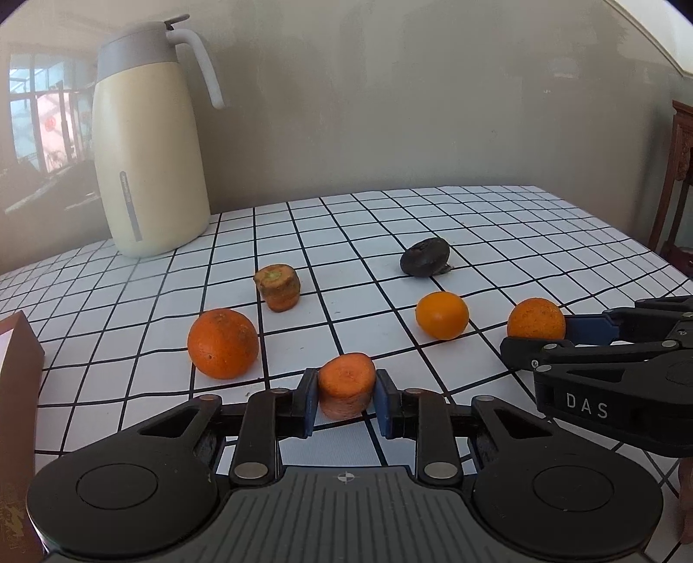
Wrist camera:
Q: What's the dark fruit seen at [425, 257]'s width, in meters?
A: 0.03 meters
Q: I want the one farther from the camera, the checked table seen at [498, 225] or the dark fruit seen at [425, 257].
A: the checked table
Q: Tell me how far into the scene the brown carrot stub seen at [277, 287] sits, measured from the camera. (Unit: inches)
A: 9 inches
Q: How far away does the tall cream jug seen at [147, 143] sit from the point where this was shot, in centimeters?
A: 26 centimeters
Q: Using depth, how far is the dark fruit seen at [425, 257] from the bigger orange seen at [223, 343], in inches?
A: 7 inches
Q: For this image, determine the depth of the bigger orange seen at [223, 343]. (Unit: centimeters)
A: 16 centimeters
